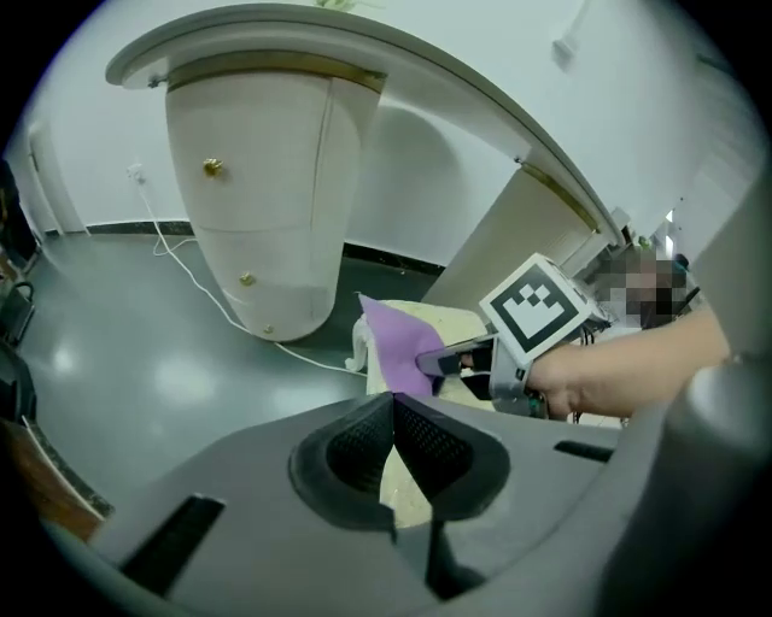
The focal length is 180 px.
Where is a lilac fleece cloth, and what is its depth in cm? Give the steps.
Position in the image: (403, 338)
Opposite edges: (377, 350), (436, 332)
Size in the image = sqrt((436 - 377)^2 + (350 - 332)^2) = 62 px
Actual size ≈ 8.5 cm
Depth = focal length * actual size / size in the image = 180 * 8.5 / 62 = 24.7 cm
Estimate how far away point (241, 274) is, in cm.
30.6
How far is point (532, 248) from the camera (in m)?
0.393
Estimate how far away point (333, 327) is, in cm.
71.0
